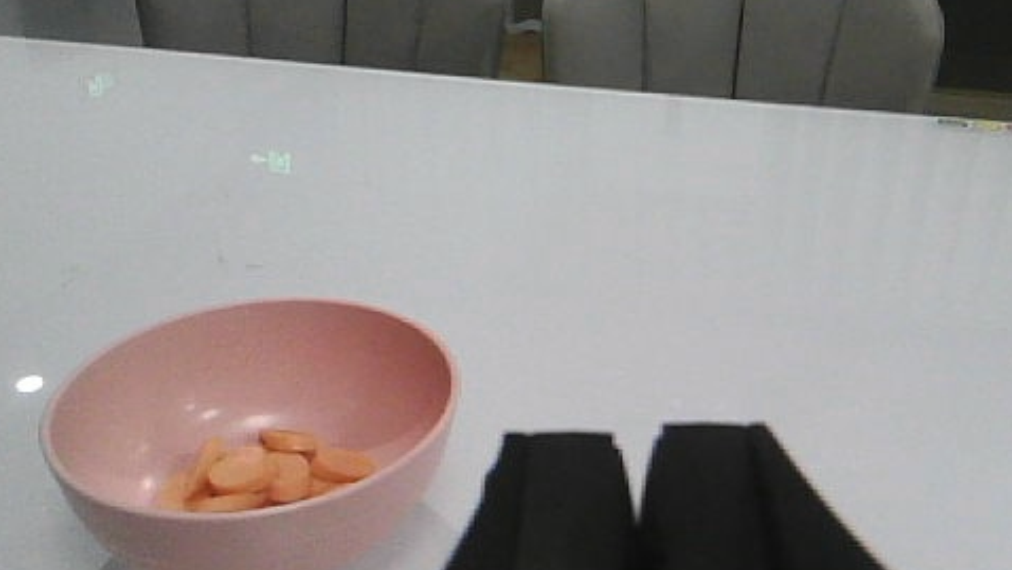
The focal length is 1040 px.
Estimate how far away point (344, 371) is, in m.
0.42
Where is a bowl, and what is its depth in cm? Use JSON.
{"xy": [356, 373], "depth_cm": 42.0}
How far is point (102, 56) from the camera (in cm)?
92.4
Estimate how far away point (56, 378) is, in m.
0.47
